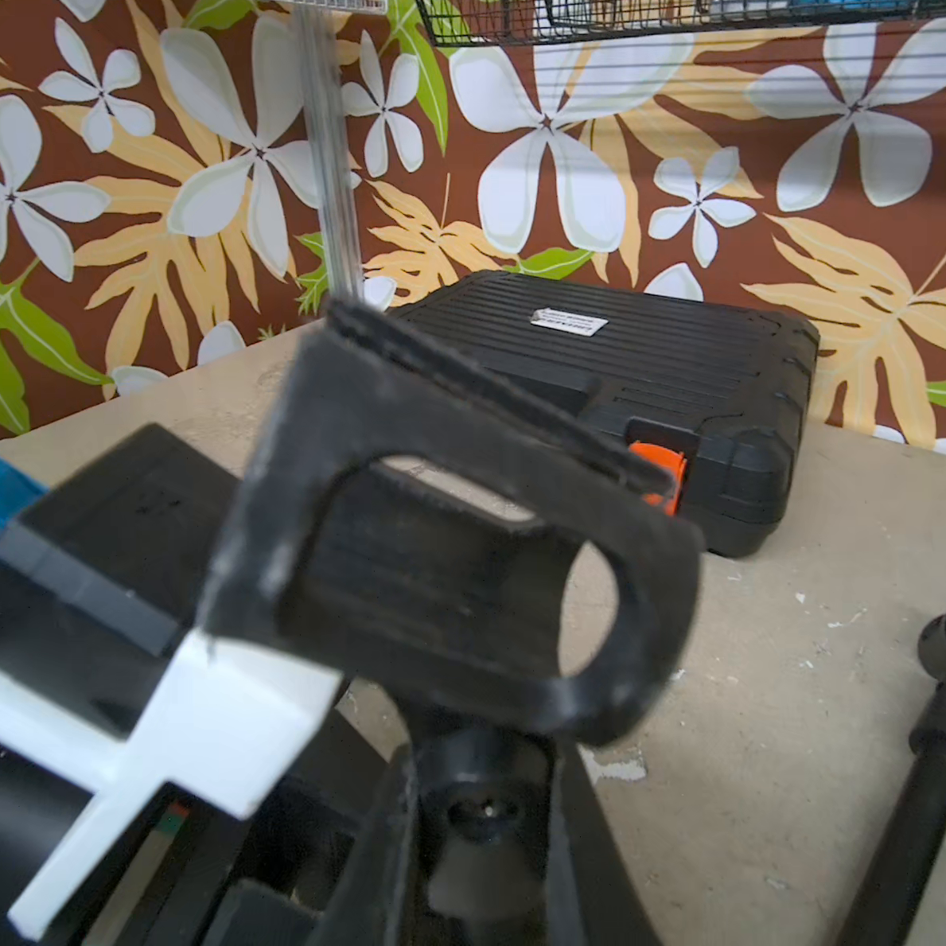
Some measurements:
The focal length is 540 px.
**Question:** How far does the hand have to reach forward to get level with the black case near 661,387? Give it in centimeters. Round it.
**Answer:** 29cm

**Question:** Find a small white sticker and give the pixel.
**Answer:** 570,322

